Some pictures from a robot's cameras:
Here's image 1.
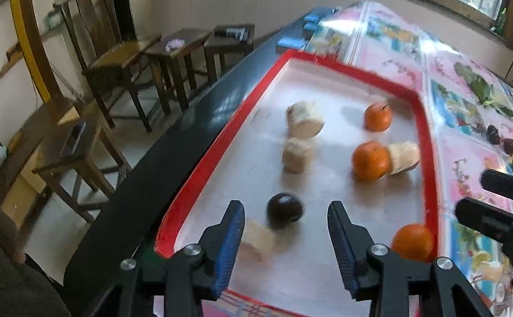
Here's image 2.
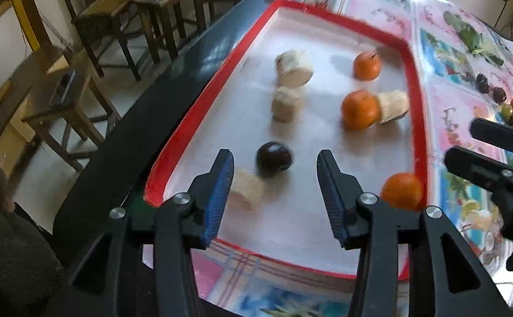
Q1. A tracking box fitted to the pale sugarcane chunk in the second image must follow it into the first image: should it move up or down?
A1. down

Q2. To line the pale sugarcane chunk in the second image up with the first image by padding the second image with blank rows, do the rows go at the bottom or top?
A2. top

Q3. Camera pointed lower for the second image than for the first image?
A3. yes

